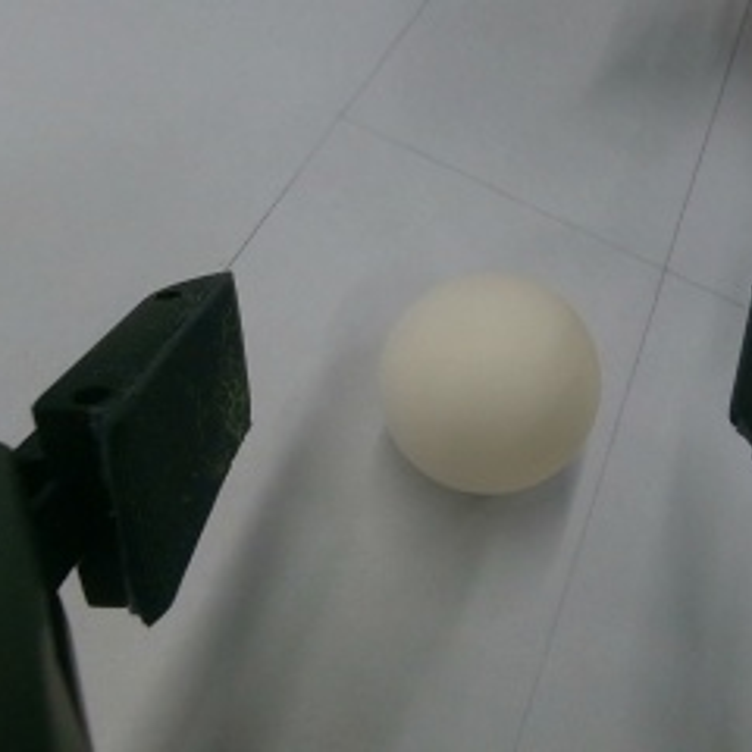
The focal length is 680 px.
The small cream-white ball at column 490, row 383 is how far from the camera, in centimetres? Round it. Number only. 11
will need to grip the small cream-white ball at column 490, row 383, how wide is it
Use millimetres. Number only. 38
